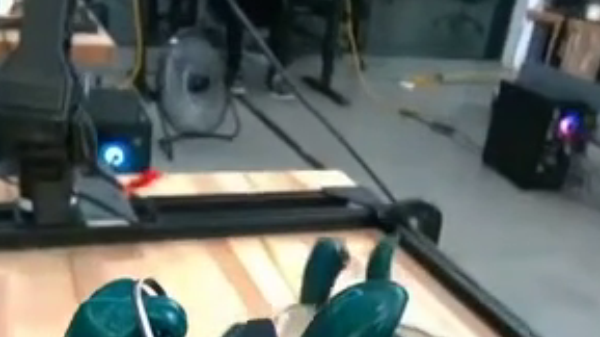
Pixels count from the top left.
Could you estimate how far the surface at (61, 75) is from the camera, in meters? Answer in JSON.
=> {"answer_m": 0.60}
How far does the surface at (451, 63) lie from the point of view of this shot, in meters? Answer in JSON.
=> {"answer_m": 5.87}
quick q: the surface at (522, 136) under 5 metres from the cam? Answer in JSON.
=> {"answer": true}
How far from the camera would you say the surface at (283, 190) is, in meters? Answer in JSON.
=> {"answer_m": 0.81}
What is the distance between the camera and the surface at (391, 125), in meters? Answer in JSON.
=> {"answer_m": 4.58}
So how far away from us is the surface at (588, 167) in this picture, in meters? Answer in JSON.
=> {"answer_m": 3.80}
What's the range from the camera to the surface at (167, 206), in meters? Answer in JSON.
=> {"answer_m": 0.73}
What is the true 3D distance from the surface at (522, 136) to the surface at (451, 63), in meters? Answer in JSON.
=> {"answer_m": 2.29}
